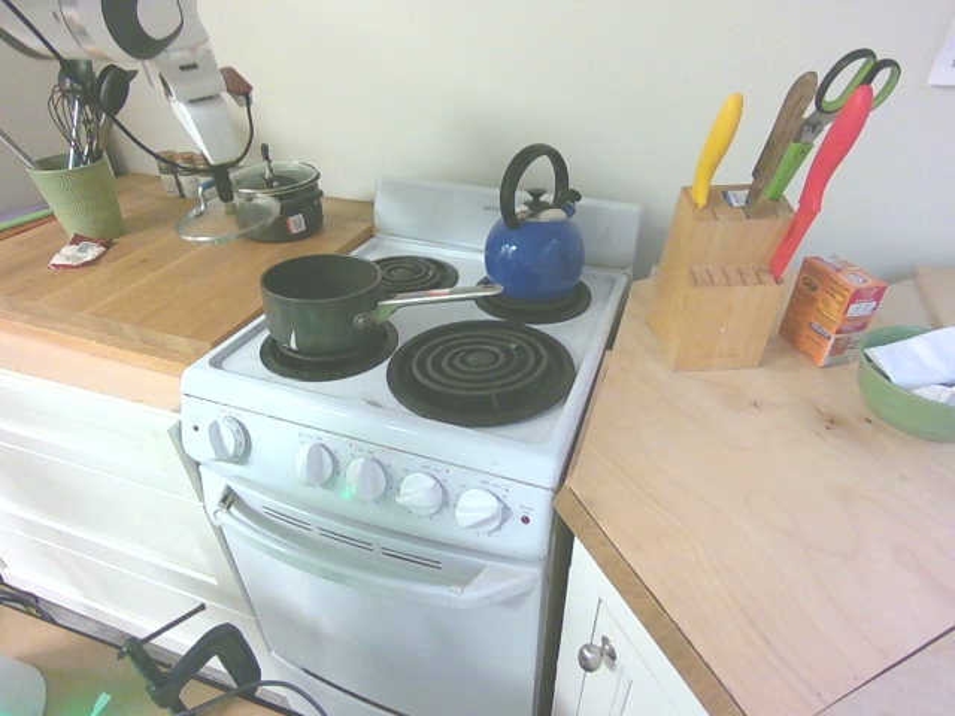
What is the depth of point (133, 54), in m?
0.619
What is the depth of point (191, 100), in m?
0.700
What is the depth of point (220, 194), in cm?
85.4
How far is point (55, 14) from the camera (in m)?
0.587
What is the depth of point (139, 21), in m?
0.601
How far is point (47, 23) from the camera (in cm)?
59.5
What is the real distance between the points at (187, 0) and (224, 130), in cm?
14.4
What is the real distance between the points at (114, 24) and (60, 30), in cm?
6.4
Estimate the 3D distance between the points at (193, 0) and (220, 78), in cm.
9.1
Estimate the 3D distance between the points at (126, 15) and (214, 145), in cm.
16.1
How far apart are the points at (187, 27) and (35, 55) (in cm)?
16.4
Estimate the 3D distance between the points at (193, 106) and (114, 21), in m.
0.121
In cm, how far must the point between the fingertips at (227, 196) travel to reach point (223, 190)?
1.9
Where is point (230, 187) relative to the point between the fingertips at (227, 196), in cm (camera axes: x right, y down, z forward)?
1.1, -0.9, -1.5
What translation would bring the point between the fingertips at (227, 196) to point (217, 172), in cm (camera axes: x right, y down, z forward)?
0.4, -2.2, -4.3
